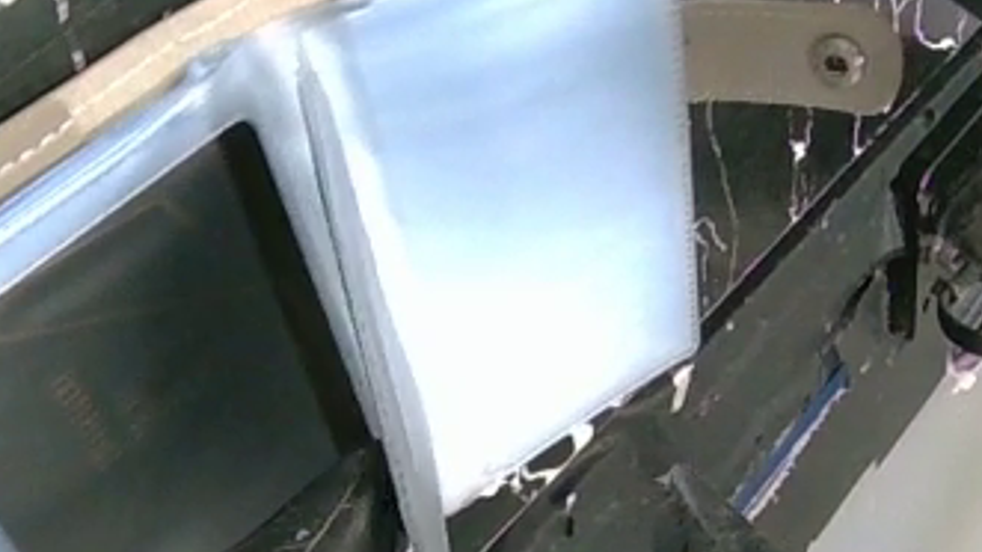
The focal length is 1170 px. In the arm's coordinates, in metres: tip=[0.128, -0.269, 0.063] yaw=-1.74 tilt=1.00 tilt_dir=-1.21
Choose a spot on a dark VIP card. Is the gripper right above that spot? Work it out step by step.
Dark VIP card: at (143, 402)
Spot straight below the gripper: (285, 389)
Offset right in the image ≈ -0.023 m
Offset up in the image ≈ 0.007 m
Image right, in the arm's axes = (cos(yaw), sin(yaw)) = (cos(-1.74), sin(-1.74)) = (-0.168, -0.986)
Image up, in the arm's axes = (-sin(yaw), cos(yaw)) = (0.986, -0.168)
Move = offset right × image right + offset up × image up = -0.023 × (-0.168, -0.986) + 0.007 × (0.986, -0.168) = (0.011, 0.022) m
New position = tip + move = (0.128, -0.269) + (0.011, 0.022) = (0.139, -0.247) m
Length of the move = √(0.011² + 0.022²) = 0.025 m
Lined up (within 0.02 m)? 0.025 ≥ 0.02, so no
